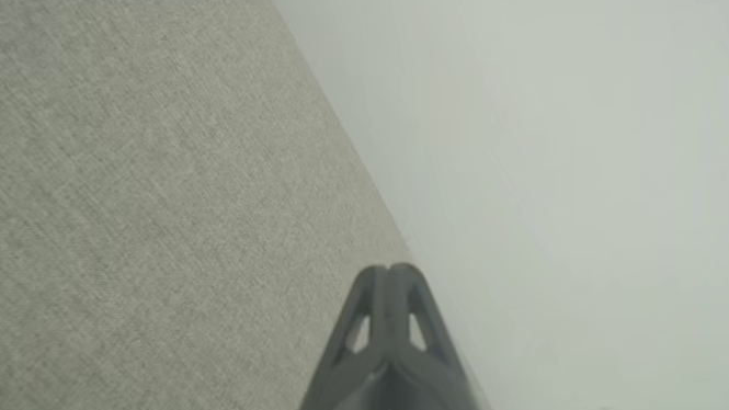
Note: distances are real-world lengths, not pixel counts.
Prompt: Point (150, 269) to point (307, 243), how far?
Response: 10.8 centimetres

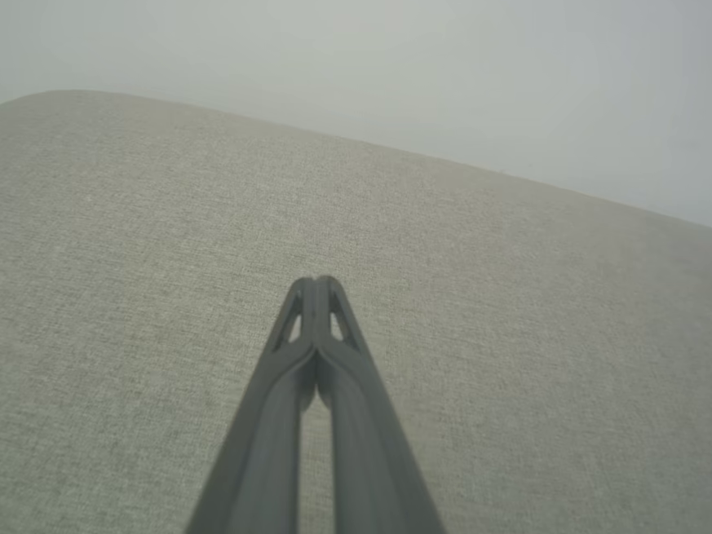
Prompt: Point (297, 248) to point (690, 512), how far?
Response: 26.1 centimetres

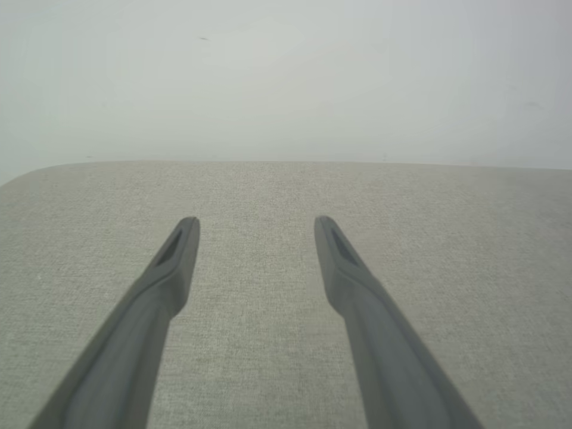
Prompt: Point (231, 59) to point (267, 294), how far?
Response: 45.5 centimetres

